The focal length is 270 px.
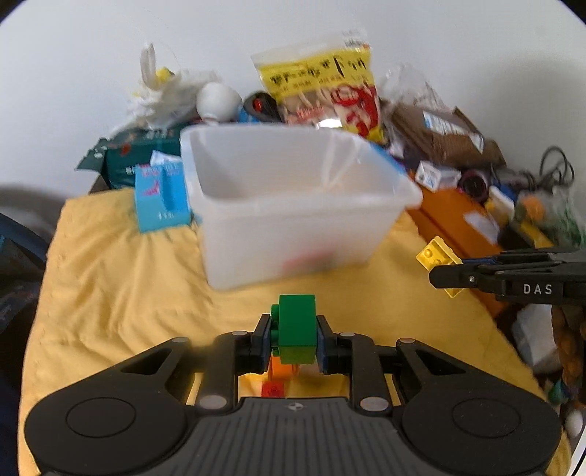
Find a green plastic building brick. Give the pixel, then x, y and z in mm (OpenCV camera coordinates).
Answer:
(297,329), at (2, 34, 131)

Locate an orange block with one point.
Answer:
(280, 370)

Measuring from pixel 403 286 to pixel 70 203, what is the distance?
531mm

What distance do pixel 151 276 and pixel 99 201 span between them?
0.175m

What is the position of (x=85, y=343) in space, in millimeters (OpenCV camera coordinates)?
(-207, 83, 205)

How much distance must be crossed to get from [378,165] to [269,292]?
23.4 centimetres

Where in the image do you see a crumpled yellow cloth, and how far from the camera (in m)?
(120, 278), 0.286 m

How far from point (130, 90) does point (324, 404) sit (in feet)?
2.291

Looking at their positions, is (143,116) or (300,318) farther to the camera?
(143,116)

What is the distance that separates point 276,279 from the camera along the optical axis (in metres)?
0.336

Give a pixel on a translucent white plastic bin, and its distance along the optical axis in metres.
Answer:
(293, 219), 0.259 metres

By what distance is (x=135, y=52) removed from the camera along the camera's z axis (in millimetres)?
397

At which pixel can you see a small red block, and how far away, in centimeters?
[272, 390], 21.9 centimeters

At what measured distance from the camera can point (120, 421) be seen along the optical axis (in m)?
0.046

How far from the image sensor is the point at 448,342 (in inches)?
11.90

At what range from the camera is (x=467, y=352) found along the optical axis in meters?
0.294

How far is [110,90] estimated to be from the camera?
436 mm

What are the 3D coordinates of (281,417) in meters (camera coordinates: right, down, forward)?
(-0.003, 0.037, 0.056)

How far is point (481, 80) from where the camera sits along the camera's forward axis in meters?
0.512

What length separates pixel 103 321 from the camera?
23.4 centimetres

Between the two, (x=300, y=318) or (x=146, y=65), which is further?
(x=146, y=65)
